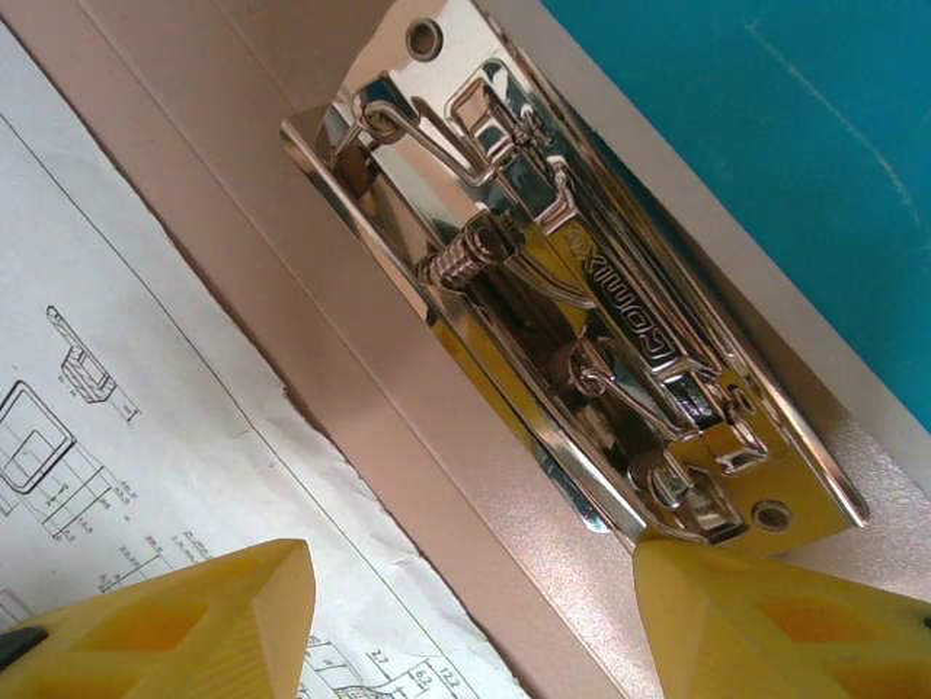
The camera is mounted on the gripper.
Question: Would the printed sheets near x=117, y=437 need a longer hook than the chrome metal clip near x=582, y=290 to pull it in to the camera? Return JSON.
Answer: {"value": "yes"}

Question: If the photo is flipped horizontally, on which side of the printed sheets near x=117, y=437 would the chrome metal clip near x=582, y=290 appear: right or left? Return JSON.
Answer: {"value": "left"}

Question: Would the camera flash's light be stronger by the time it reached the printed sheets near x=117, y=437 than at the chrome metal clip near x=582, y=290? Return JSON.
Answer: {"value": "no"}

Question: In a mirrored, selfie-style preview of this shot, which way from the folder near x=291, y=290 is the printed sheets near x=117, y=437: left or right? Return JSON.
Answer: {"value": "right"}

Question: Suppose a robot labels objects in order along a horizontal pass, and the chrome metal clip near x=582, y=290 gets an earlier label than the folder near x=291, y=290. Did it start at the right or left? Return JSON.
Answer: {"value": "right"}

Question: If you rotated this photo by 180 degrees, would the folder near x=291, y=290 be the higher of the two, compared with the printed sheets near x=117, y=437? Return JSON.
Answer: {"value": "no"}

